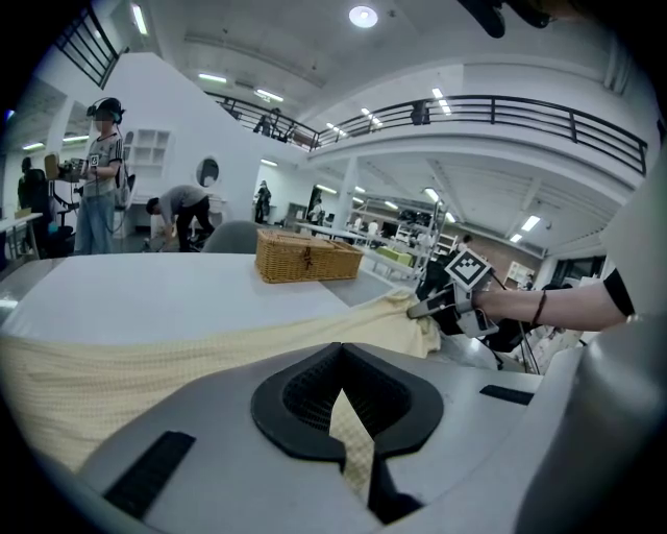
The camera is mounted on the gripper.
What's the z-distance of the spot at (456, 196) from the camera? 12.1ft
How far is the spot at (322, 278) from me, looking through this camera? 1.4ft
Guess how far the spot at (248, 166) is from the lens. 9.1ft
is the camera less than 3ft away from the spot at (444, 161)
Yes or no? no
